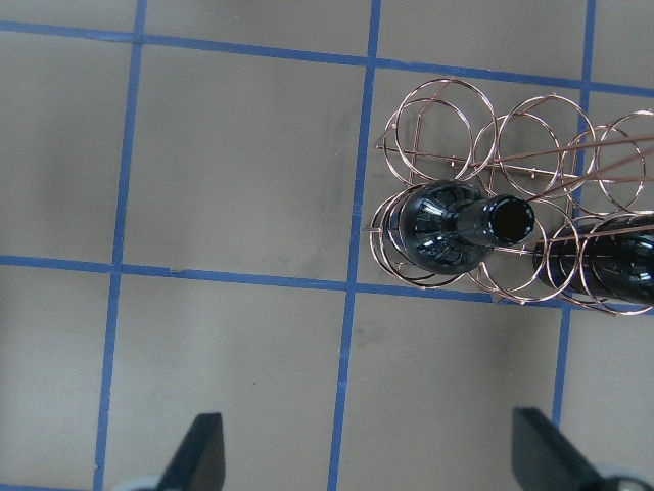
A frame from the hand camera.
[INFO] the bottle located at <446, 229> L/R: right
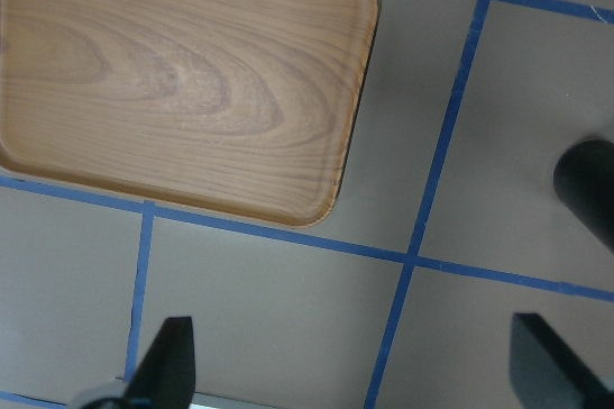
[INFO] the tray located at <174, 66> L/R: left
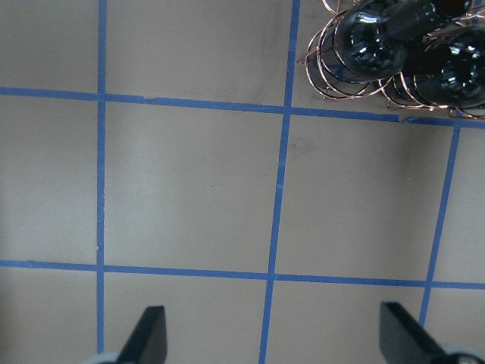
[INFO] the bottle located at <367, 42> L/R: right
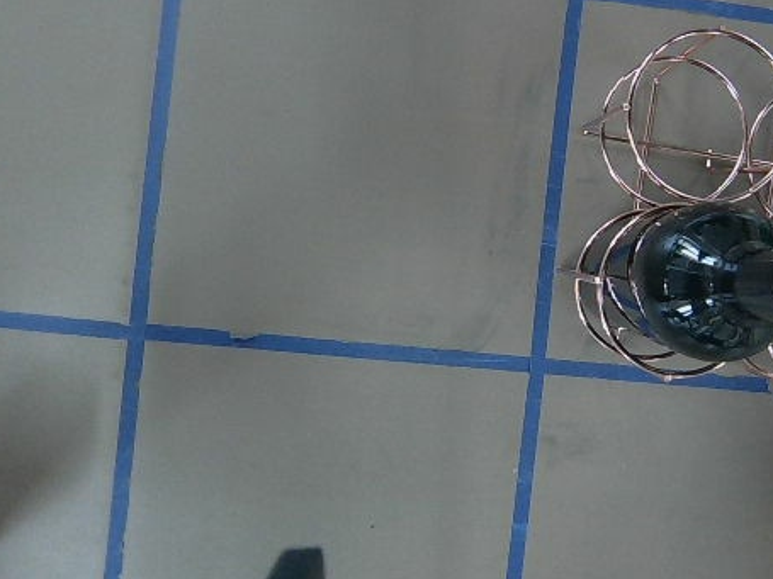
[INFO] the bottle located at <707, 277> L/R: right
